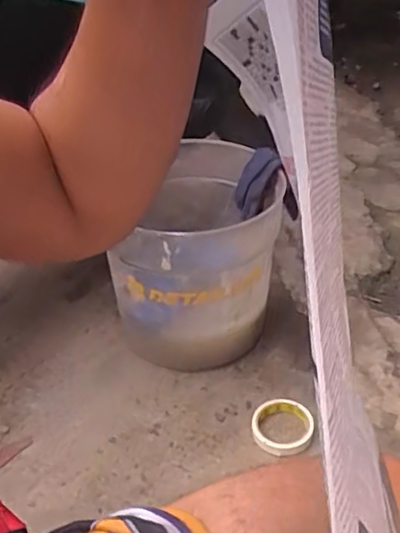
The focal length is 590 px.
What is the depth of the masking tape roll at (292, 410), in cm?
91.0
